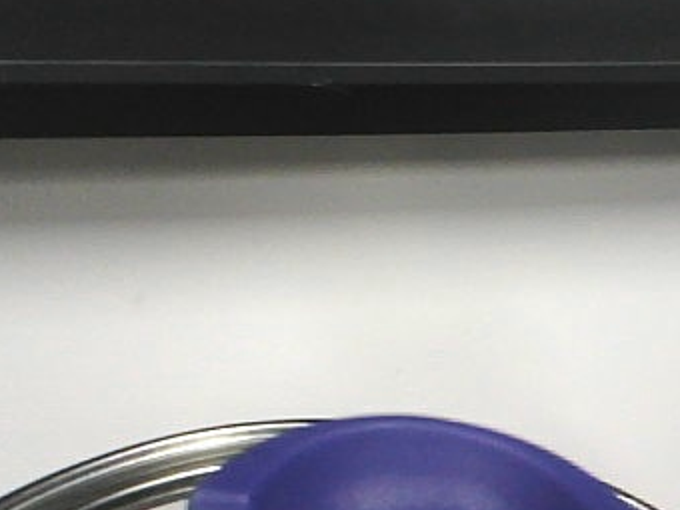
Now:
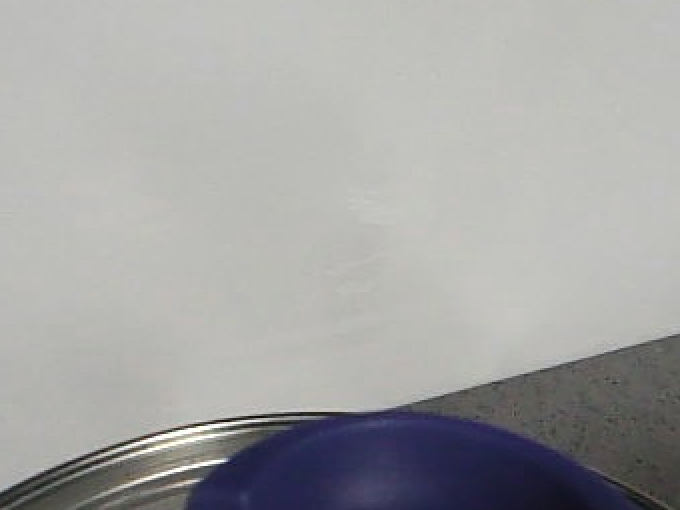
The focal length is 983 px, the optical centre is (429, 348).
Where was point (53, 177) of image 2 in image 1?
hidden
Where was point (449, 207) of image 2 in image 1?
out of view
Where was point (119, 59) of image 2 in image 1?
[557, 388]
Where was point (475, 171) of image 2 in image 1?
out of view
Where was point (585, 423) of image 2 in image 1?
out of view
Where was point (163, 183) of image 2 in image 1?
hidden
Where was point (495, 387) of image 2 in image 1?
out of view
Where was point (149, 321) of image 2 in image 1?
out of view
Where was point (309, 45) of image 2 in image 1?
out of view
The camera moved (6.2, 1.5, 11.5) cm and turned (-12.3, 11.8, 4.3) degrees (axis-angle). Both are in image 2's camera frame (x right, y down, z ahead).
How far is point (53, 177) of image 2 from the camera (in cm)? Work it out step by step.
Same point in image 1: hidden, so can't triangulate
Depth by eye ~ 31.7 cm
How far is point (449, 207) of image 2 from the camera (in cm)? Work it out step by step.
Same point in image 1: out of view, so can't triangulate
Depth by eye ~ 40.2 cm
